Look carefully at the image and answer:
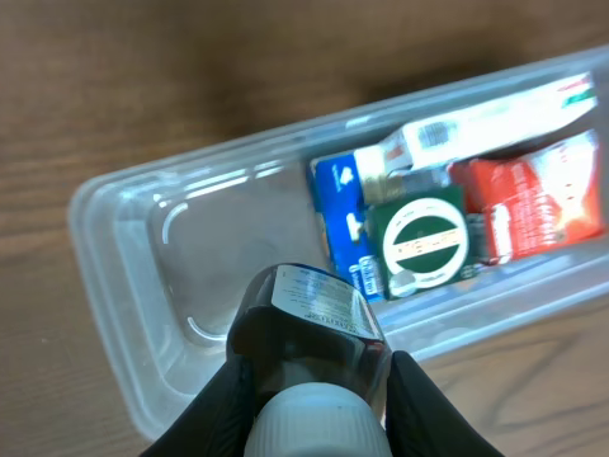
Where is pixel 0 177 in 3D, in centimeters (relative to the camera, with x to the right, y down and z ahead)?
(-20.2, -3.4, 27.4)

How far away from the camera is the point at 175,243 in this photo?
11.42 inches

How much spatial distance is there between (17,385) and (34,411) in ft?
0.072

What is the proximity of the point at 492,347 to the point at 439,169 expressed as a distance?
6.13 inches

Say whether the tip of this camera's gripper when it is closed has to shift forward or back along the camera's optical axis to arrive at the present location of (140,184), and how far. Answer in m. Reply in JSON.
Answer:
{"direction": "forward", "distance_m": 0.099}

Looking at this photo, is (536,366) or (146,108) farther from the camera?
(536,366)

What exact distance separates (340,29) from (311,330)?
10.53 inches

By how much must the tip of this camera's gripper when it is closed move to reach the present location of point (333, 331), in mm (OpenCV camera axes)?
(7, -9, 4)

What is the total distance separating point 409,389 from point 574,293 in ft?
0.684

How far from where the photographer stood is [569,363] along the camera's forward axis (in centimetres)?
33.5

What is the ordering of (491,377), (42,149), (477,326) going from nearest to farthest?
(477,326)
(42,149)
(491,377)

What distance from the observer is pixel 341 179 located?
0.894 ft

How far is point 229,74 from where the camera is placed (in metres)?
0.293

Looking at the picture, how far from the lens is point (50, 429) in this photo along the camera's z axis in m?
0.282

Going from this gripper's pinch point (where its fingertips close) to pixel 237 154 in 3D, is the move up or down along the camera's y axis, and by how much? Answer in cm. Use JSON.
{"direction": "up", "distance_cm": 7.0}

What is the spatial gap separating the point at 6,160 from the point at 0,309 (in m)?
0.099

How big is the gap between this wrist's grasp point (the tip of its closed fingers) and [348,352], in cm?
1.2

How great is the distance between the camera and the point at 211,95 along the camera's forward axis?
0.291 metres

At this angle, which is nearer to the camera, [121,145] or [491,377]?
[121,145]

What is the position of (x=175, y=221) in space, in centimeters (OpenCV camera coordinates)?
(-9.0, -0.5, 29.0)

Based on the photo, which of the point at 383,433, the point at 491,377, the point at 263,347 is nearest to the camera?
the point at 383,433

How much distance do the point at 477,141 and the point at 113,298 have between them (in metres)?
0.211

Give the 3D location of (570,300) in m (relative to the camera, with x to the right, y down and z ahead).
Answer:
(0.151, 0.041, 0.231)

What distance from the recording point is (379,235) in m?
0.252

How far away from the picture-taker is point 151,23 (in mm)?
285

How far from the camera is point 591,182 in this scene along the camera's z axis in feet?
0.845
